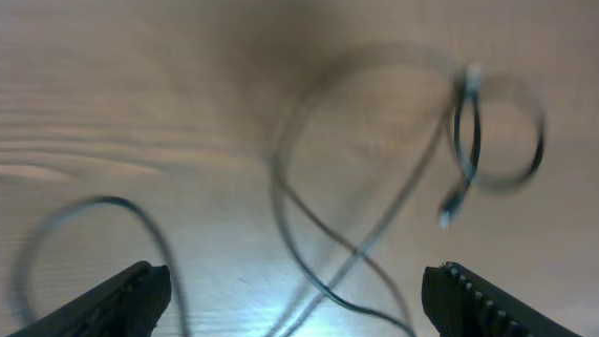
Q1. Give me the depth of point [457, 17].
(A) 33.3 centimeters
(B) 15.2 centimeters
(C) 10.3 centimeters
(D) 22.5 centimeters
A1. (A)

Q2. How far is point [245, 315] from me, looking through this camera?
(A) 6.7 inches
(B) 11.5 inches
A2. (B)

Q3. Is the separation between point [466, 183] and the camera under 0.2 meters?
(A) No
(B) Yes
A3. (A)

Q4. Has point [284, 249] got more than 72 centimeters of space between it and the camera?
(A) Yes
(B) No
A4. (B)

